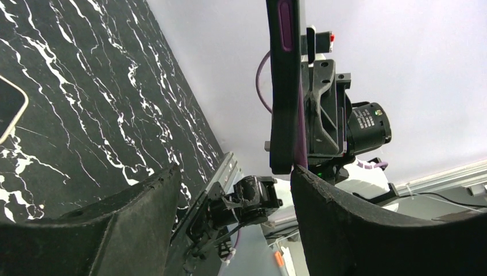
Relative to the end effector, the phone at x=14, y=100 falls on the left.
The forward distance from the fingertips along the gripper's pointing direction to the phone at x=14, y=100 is 0.103 m.
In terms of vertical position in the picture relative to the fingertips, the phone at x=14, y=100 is further up.
